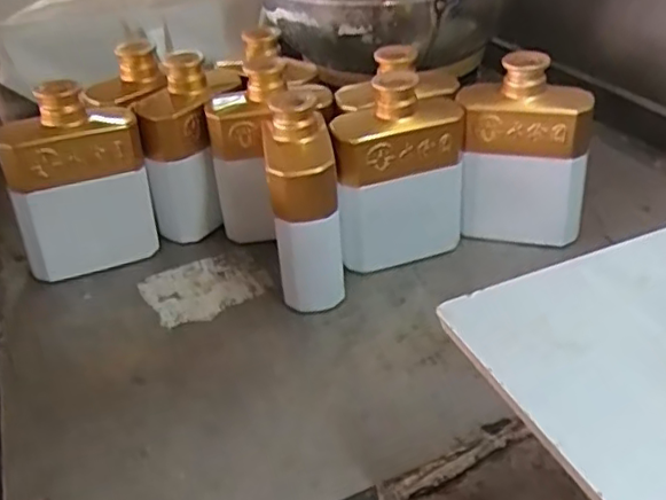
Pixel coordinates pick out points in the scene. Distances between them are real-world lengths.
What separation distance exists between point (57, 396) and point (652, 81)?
62.6 centimetres

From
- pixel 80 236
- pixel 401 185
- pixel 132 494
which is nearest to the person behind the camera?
pixel 132 494

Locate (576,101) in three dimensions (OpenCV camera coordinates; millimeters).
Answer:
(194, -118, 551)

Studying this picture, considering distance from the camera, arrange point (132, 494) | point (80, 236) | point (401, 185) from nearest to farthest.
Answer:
point (132, 494)
point (401, 185)
point (80, 236)

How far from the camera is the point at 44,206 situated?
24.59 inches

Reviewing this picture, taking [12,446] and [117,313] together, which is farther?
[117,313]

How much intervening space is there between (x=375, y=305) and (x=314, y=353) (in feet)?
0.226

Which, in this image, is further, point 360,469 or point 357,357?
point 357,357

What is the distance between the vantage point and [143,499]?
0.437 metres

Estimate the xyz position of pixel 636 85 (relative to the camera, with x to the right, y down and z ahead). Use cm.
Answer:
(31.3, -16.9, 71.1)

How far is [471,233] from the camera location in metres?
0.613

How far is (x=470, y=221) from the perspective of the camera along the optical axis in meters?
0.603

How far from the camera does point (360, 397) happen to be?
1.626ft

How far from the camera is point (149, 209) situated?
658mm

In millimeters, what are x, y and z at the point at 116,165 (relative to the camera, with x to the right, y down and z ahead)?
(-192, -75, 622)

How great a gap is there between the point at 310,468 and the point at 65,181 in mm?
342

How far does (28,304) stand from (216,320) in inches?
6.99

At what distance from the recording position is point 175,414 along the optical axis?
0.496m

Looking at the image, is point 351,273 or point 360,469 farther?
point 351,273

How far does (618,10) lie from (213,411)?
0.592 metres

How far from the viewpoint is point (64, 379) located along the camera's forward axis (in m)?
0.545

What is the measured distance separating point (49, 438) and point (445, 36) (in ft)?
1.661

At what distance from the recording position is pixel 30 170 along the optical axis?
601mm
